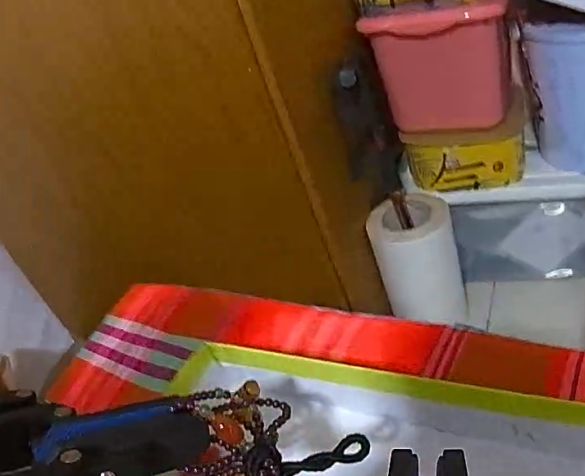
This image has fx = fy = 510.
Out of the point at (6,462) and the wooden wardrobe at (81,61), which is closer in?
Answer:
the point at (6,462)
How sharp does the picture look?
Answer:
The picture looks rather soft and grainy, with little fine detail.
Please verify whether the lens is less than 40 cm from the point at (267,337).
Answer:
yes
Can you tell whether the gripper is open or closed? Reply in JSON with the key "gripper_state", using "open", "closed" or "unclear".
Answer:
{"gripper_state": "unclear"}
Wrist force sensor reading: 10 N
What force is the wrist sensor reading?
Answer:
The wrist force sensor reads 10 N.
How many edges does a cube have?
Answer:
Twelve edges.
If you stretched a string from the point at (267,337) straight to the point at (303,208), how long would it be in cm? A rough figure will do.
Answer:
approx. 40 cm
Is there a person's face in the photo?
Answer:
No, there isn't.
